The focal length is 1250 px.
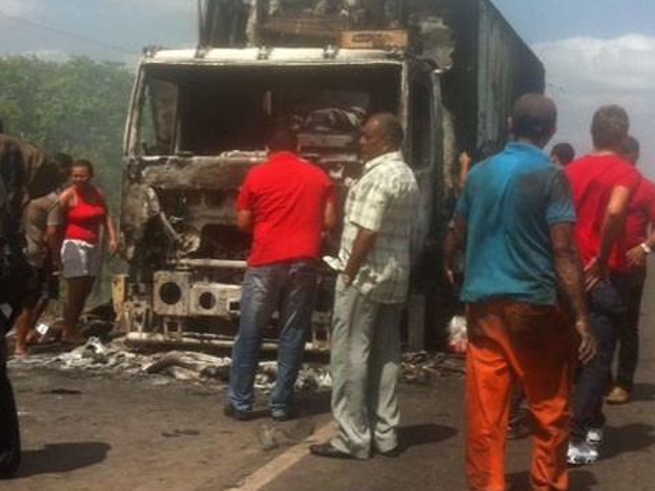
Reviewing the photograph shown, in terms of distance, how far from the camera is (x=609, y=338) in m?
7.26

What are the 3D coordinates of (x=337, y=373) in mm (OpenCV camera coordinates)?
(59, 736, 7170)

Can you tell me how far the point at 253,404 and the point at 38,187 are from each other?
270 centimetres

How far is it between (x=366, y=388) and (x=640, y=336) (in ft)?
24.2

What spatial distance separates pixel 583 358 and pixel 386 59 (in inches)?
208

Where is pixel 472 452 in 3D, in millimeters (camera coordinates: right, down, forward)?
(667, 949, 5696)

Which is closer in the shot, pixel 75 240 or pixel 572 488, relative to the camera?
pixel 572 488

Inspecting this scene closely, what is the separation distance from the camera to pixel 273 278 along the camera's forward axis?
8.34 metres

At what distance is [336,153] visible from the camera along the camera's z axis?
10385 mm

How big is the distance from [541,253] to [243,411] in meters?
3.28

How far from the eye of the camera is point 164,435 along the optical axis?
785 cm

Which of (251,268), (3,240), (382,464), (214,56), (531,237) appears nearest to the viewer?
(3,240)

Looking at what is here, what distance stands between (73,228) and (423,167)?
334 centimetres

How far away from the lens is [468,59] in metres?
12.8

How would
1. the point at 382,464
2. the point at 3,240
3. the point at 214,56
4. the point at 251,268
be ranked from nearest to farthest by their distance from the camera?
the point at 3,240, the point at 382,464, the point at 251,268, the point at 214,56

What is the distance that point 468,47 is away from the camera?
12.8 meters

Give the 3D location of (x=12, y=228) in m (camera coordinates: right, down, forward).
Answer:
(-1.18, -0.06, 4.68)

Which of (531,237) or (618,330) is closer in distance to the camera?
(531,237)

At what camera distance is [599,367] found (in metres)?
7.08

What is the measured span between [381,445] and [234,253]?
12.7 feet

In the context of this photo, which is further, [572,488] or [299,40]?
[299,40]

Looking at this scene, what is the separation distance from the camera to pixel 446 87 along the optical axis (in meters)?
12.8

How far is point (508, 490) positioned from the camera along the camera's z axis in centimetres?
650
